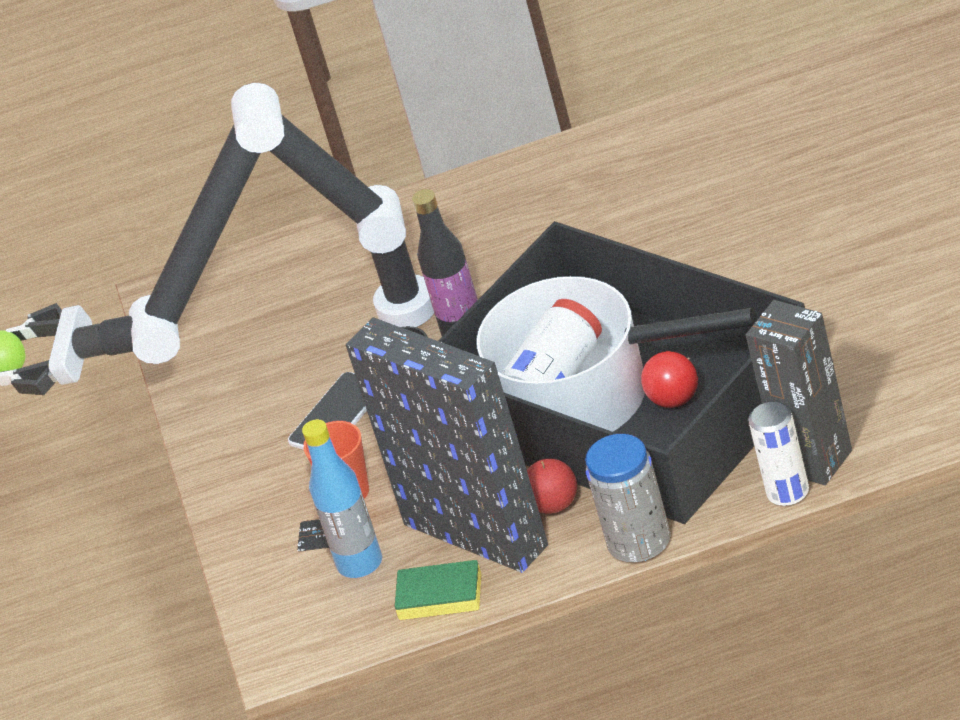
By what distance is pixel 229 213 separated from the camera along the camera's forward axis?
521.9 centimetres

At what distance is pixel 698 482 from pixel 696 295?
310 mm

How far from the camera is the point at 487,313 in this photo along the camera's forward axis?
5.239 metres

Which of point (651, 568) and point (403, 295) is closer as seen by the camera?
point (651, 568)

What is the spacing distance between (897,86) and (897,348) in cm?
53.5

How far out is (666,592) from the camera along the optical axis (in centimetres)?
614.1

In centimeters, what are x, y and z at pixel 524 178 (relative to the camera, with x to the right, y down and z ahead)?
(6.1, -25.0, 558.2)

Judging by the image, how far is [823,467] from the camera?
4.984 metres

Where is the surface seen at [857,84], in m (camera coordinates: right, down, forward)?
(0.519, -0.379, 5.574)

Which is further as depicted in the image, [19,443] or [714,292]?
[19,443]

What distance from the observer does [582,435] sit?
501.8 centimetres

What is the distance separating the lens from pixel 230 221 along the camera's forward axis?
7.053m

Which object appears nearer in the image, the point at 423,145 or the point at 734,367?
the point at 734,367

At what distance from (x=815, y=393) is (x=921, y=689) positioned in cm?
107.8

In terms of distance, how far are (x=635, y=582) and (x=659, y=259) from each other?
0.466 meters

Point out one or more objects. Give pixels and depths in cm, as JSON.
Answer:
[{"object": "box", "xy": [802, 383], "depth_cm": 488.8}, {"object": "jar", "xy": [627, 498], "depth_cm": 489.6}]

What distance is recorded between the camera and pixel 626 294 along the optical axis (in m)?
5.304

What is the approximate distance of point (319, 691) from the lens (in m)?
4.949
